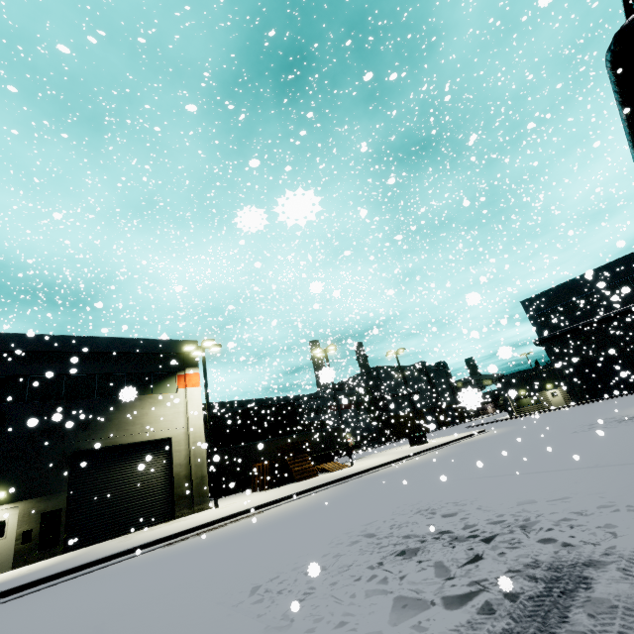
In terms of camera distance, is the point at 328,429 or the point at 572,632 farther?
the point at 328,429

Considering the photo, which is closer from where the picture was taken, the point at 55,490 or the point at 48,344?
the point at 55,490

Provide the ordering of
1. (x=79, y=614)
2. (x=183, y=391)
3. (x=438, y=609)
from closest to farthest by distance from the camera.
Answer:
(x=438, y=609)
(x=79, y=614)
(x=183, y=391)

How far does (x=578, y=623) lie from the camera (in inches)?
119

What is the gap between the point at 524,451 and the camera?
14.1m

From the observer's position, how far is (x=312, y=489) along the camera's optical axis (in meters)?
17.1

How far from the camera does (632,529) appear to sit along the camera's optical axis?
15.1 feet

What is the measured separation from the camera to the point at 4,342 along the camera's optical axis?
54.4 feet

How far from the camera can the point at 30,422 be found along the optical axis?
408 cm

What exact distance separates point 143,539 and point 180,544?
107 inches

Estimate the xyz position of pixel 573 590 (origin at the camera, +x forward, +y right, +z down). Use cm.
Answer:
(354, 286, 305)

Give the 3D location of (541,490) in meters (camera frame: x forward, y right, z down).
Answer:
(7.57, 5.36, 4.15)

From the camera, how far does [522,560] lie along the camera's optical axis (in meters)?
4.48

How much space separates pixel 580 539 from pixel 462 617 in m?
2.56

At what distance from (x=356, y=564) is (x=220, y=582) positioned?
295 centimetres

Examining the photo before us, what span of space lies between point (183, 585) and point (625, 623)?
7.58 m

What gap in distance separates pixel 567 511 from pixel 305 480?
61.0 ft

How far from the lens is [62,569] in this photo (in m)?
10.4

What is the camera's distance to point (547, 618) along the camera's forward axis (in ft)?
10.4

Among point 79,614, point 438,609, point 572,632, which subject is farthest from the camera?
point 79,614

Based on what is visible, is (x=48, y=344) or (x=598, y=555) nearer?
(x=598, y=555)

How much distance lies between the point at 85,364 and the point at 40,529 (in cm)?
814

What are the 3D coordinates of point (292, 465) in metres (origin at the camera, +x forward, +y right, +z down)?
(22.97, -1.76, 10.73)
